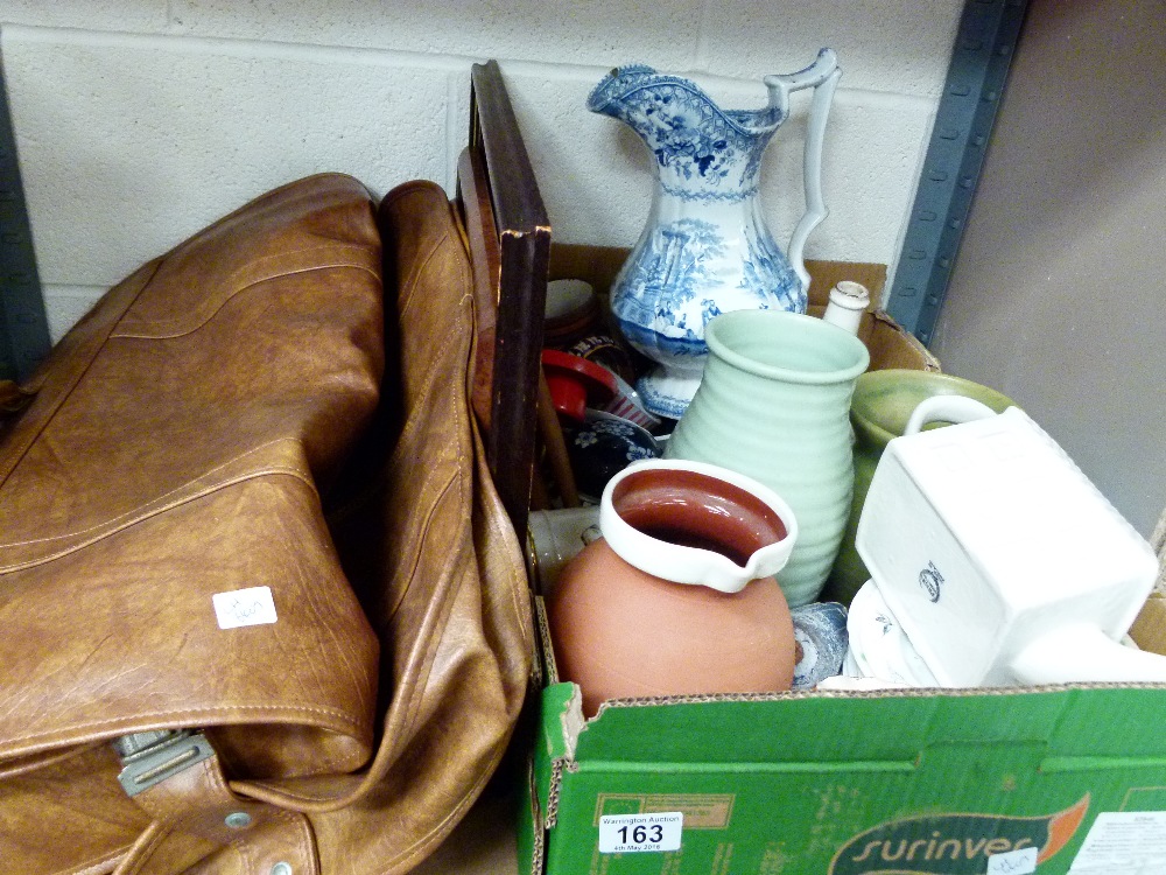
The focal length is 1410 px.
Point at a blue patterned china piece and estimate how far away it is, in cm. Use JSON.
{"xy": [707, 217], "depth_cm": 111.0}
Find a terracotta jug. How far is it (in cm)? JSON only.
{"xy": [676, 588], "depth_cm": 84.6}
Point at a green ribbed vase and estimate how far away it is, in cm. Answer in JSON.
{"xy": [781, 425], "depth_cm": 93.6}
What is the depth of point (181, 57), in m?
1.113
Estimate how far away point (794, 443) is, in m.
0.938
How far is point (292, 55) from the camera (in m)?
1.123
